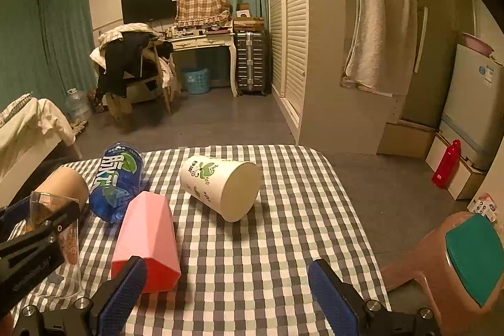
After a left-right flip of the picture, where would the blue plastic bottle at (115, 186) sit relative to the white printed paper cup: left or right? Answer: right
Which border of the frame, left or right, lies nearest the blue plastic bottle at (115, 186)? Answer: left
